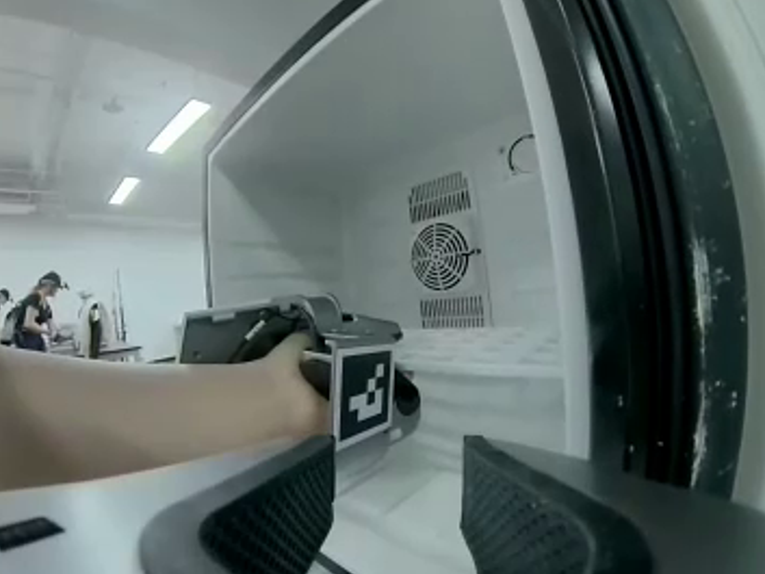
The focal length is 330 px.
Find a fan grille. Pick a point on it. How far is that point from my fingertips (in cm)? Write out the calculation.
Where the fingertips would meet: pixel (378, 430), depth ~ 10.7 cm
Fan grille: pixel (443, 254), depth ~ 37.7 cm
Ahead = object depth - fingertip depth = 37.7 - 10.7 = 27.0 cm
Right of the fingertips ~ 5.9 cm
Down from the fingertips ~ -7.9 cm
Total distance = sqrt(ahead**2 + right**2 + down**2) = sqrt(27.0**2 + 5.9**2 + (-7.9)**2) = 28.7 cm
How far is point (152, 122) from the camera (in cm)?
270.4
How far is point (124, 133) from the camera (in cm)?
268.0
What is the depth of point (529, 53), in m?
0.114
